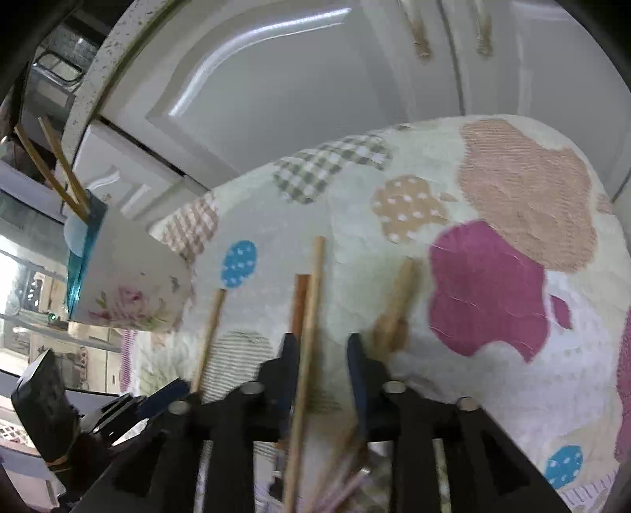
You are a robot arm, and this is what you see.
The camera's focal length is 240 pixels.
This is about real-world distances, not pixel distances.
Distance (the spot at pixel x=335, y=238, the spot at pixel x=236, y=133) = 24.8cm
the darker brown chopstick depth value = 15.5cm
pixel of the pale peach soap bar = Not in frame
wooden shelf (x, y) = No wooden shelf in view
